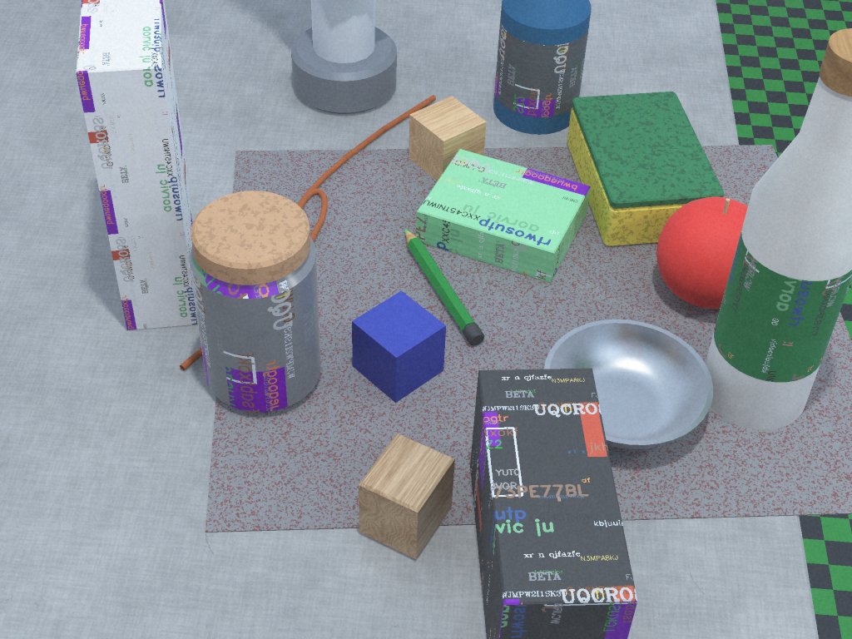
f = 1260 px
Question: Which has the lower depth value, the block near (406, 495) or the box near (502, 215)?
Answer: block

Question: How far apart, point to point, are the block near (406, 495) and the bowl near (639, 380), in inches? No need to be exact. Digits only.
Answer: 7

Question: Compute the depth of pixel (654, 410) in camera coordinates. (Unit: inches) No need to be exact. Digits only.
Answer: 28

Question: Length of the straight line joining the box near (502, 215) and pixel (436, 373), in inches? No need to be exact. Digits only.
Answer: 5

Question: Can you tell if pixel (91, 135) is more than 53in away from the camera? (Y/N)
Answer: N

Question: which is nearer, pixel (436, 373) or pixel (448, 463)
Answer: pixel (448, 463)

